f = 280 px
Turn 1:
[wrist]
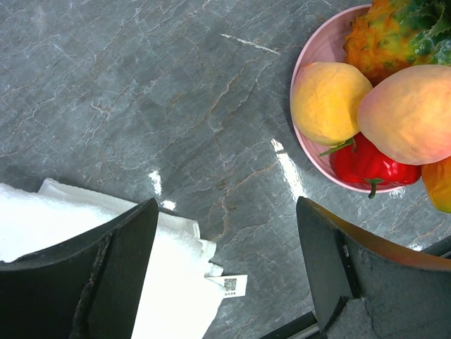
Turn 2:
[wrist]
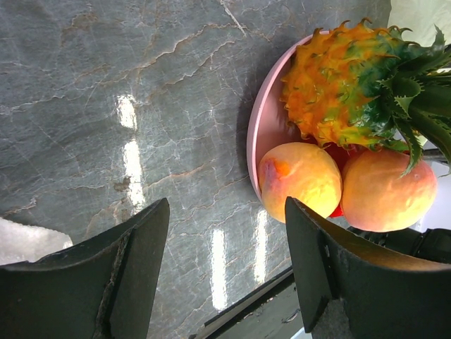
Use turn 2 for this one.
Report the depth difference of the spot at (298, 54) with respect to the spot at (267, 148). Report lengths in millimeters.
-47 millimetres.
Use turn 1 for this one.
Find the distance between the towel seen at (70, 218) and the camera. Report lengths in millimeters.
241 millimetres.
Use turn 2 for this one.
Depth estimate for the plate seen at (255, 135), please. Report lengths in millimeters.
230 millimetres.
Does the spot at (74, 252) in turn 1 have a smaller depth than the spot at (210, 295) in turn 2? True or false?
True.
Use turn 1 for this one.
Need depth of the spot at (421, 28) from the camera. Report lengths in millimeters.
208 millimetres.
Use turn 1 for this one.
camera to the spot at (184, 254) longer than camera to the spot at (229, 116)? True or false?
False.
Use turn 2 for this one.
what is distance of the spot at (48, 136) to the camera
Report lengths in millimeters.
162 millimetres.
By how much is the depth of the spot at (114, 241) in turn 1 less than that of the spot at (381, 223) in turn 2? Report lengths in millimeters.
129 millimetres.
